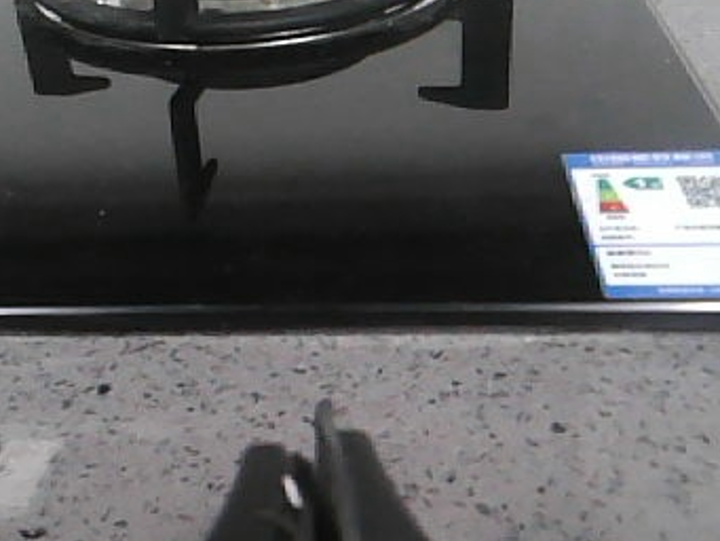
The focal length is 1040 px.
Comparing pixel (5, 457) with pixel (395, 263), the nearer to the camera is pixel (5, 457).
From the lens, pixel (106, 417) is about 20.9 cm away.
Relative to the camera, pixel (182, 269) sits at a depth of 24.2 cm.
In this image, the depth of pixel (241, 396) is roughly 21.4 cm.
